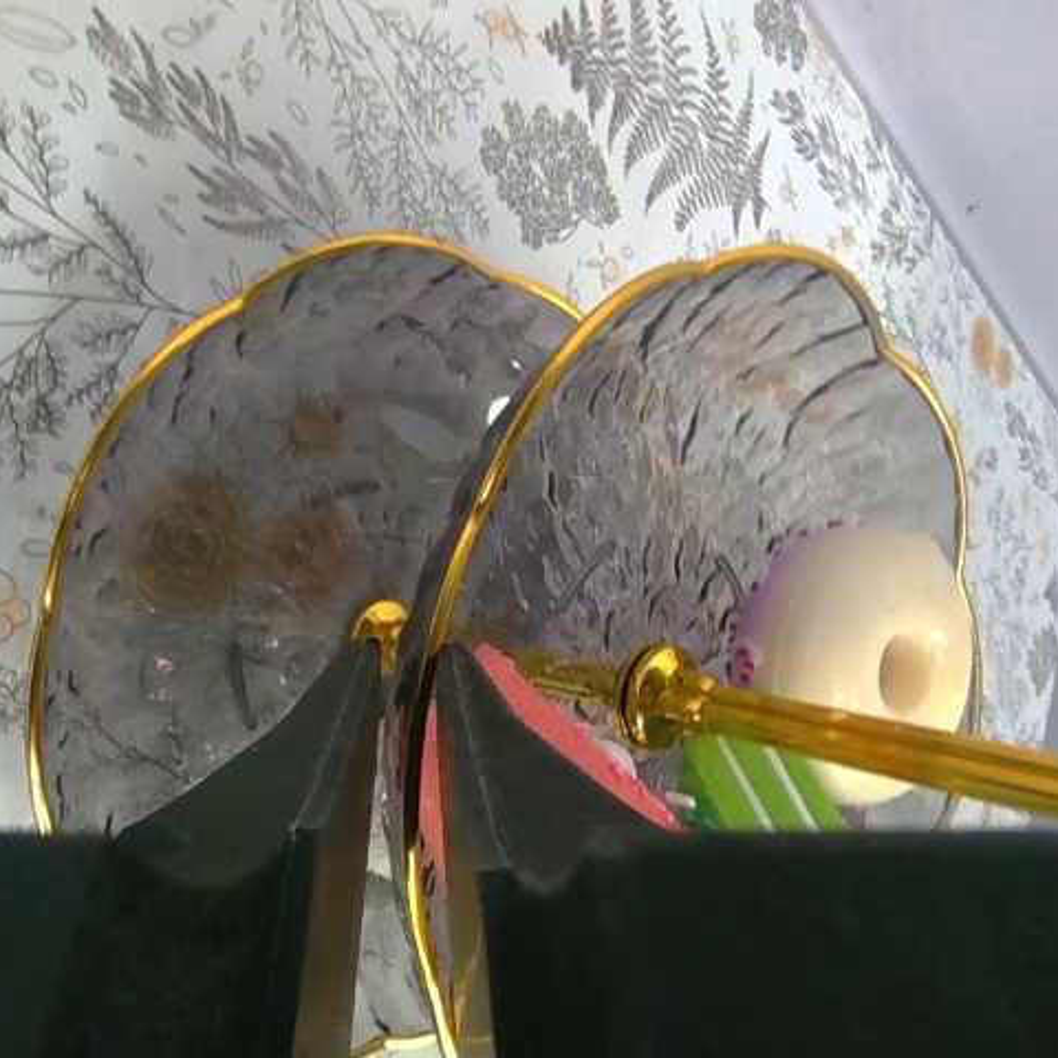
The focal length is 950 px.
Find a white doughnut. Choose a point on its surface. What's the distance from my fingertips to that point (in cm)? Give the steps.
Where the fingertips would meet: pixel (409, 659), depth ≈ 14.9 cm
White doughnut: pixel (856, 616), depth ≈ 21.4 cm
Forward = object depth − fingertip depth = 21.4 − 14.9 = 6.5 cm
Right of the fingertips ≈ 10.0 cm
Down from the fingertips ≈ -0.1 cm
Distance = √(forward² + right² + down²) = √(6.5² + 10.0² + (-0.1)²) = 11.9 cm
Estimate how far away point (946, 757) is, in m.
0.164
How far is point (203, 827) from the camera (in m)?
0.076
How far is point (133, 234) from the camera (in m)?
0.252
